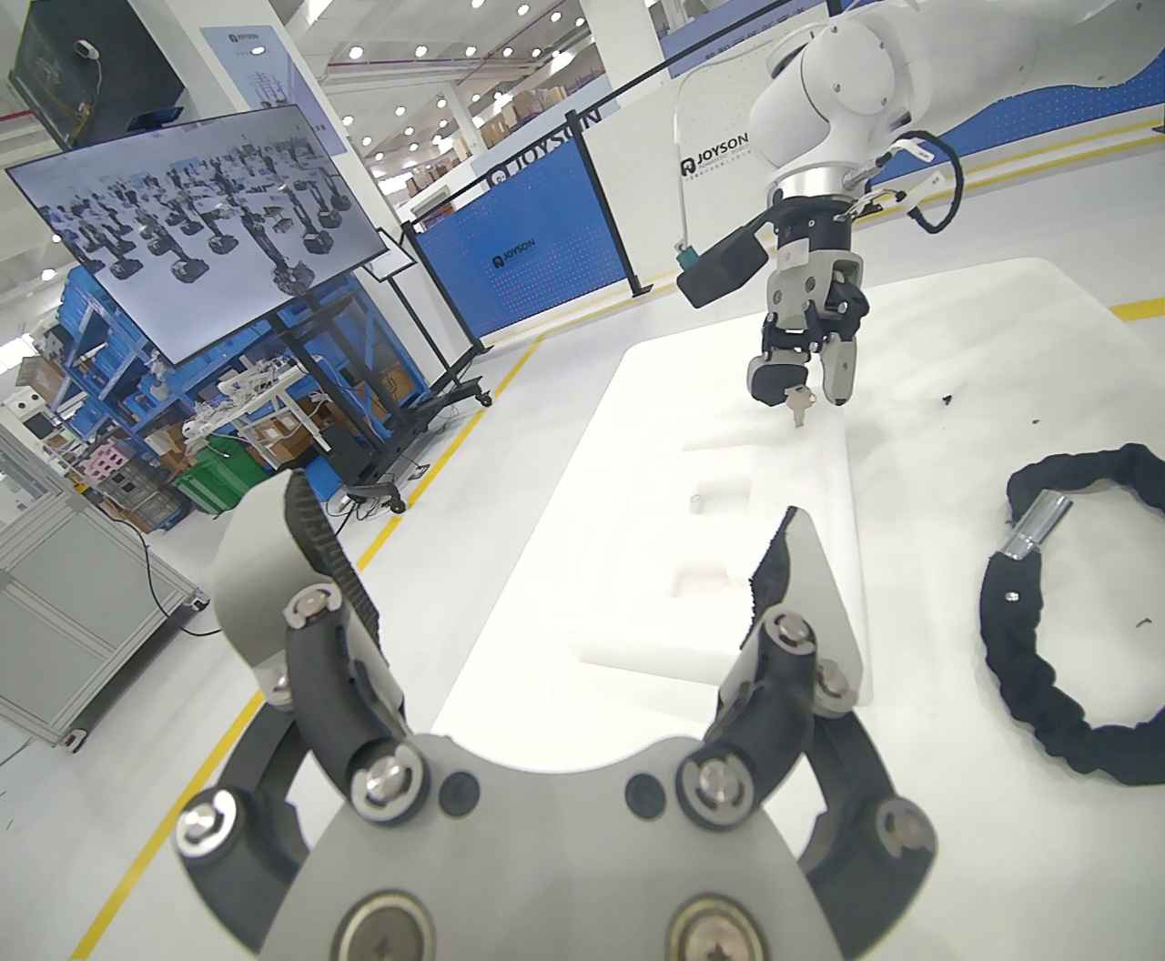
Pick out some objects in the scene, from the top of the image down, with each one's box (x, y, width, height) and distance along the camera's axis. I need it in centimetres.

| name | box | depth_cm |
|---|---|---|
| cardboard box | [508, 90, 35, 31] | 407.8 |
| large flat screen monitor | [8, 105, 378, 259] | 177.8 |
| blue partition panel | [418, 140, 206, 196] | 312.4 |
| blue storage rack | [51, 268, 379, 194] | 381.6 |
| white foam block | [439, 314, 429, 455] | 33.7 |
| cardboard box | [378, 363, 38, 41] | 313.5 |
| cardboard box | [268, 427, 45, 36] | 281.6 |
| green plastic bin | [171, 435, 97, 79] | 359.0 |
| cardboard box | [157, 452, 33, 29] | 411.9 |

